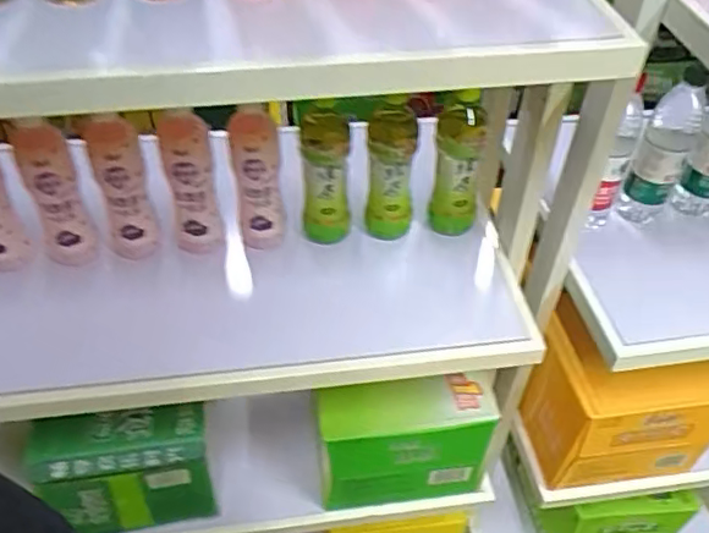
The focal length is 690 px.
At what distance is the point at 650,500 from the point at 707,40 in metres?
0.94

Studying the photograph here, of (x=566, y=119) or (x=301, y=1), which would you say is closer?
(x=301, y=1)

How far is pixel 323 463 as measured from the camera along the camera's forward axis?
968mm

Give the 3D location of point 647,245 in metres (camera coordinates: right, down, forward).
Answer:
(0.430, -0.031, 1.014)

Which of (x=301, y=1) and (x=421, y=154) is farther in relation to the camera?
(x=421, y=154)

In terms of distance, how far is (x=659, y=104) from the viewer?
0.90 meters

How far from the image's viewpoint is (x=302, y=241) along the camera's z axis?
3.131 ft

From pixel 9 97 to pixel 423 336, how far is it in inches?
23.70

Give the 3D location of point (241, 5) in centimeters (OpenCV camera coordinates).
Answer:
(-10.2, -23.6, 62.4)

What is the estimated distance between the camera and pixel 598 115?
802mm

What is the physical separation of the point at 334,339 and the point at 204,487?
10.81 inches

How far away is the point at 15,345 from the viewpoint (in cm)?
94.6

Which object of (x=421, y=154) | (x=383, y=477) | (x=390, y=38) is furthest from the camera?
(x=383, y=477)

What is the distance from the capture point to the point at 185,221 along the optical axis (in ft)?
2.95

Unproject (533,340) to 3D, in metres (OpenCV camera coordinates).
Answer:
(0.217, 0.090, 0.837)

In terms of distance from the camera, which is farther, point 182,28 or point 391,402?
point 391,402

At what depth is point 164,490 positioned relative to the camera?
95.1 centimetres

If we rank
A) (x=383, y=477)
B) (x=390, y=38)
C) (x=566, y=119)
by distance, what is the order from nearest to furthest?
1. (x=390, y=38)
2. (x=383, y=477)
3. (x=566, y=119)

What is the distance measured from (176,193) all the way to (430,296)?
0.37 m

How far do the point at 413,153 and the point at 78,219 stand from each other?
43.3cm

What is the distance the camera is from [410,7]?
640 millimetres

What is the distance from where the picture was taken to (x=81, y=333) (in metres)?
0.96

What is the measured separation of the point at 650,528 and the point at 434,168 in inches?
34.70
